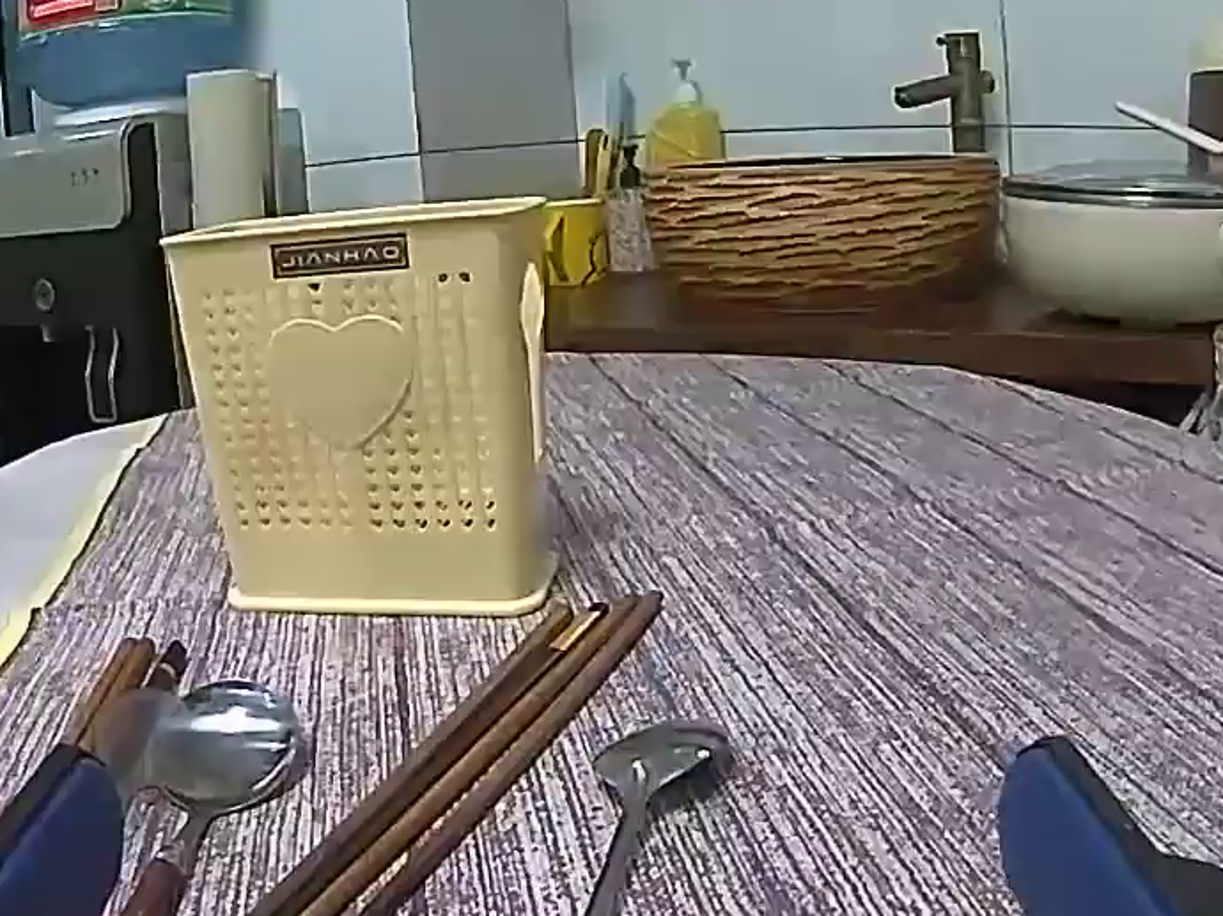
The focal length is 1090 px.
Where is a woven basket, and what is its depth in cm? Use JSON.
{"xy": [794, 224], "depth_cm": 96.8}
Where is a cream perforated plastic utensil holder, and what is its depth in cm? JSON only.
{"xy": [360, 353], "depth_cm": 39.5}
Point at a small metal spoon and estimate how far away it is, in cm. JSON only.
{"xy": [656, 760], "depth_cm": 30.2}
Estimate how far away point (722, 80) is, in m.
1.376
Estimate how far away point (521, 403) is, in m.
0.404
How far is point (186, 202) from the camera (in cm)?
103.2
